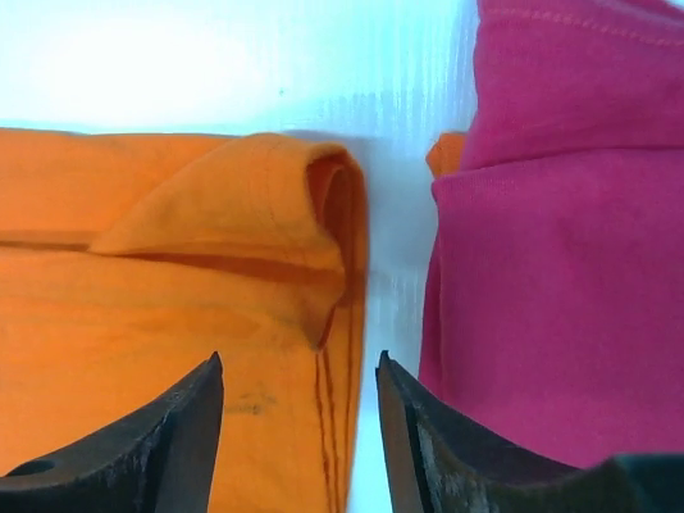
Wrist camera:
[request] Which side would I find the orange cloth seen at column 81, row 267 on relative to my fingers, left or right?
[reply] Left.
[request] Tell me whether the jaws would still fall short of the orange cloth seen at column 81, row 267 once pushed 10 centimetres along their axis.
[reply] No.
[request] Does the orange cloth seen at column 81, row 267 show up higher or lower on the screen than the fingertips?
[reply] Higher.
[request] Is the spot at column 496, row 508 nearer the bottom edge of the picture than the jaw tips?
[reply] Yes.
